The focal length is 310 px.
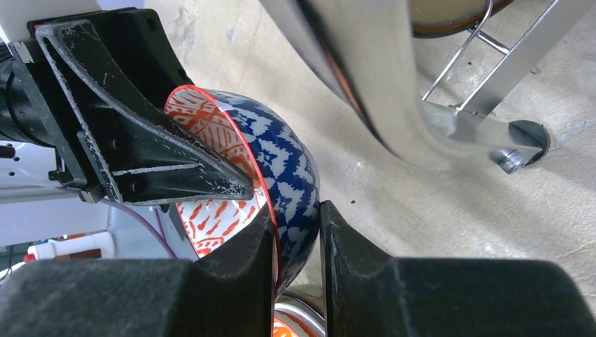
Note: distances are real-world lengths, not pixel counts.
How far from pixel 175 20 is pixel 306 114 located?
1.101 feet

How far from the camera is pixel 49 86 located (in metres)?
0.137

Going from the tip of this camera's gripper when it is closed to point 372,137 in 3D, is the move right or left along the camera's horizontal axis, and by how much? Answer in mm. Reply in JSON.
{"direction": "right", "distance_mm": 52}

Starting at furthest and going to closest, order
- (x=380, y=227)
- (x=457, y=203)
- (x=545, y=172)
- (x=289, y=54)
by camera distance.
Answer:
1. (x=289, y=54)
2. (x=380, y=227)
3. (x=457, y=203)
4. (x=545, y=172)

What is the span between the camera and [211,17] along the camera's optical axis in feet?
1.259

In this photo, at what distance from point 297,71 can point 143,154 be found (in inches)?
6.60

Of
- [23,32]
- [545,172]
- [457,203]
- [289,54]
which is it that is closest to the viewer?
[23,32]

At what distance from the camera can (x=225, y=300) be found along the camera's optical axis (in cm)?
4.9

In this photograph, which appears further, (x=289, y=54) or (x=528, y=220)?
(x=289, y=54)

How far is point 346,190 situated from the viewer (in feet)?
0.803

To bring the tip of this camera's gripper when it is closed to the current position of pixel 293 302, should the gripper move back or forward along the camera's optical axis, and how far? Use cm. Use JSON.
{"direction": "forward", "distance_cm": 4.6}

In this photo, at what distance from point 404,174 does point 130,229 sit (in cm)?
70.6

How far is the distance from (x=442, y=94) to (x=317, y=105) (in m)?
0.106

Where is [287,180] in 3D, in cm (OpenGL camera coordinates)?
(-0.6, -0.3, -11.8)

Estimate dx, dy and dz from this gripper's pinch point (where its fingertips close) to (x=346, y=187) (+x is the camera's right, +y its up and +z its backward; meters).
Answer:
(0.036, 0.004, -0.094)

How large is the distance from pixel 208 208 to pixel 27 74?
0.105 m

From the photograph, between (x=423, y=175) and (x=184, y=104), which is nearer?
(x=184, y=104)

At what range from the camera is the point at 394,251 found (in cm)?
21.6

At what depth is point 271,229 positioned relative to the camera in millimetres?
106

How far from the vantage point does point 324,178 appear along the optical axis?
10.29 inches

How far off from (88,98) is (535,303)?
168 mm

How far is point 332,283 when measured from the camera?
8.2 centimetres

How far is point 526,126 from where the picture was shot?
153 mm

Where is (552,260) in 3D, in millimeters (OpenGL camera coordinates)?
(125, -43, -151)

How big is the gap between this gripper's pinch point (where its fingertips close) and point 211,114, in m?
0.068

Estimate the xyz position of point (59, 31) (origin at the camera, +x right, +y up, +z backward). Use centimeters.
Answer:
(-10.3, 6.0, -12.7)

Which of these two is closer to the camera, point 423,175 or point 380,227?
point 423,175
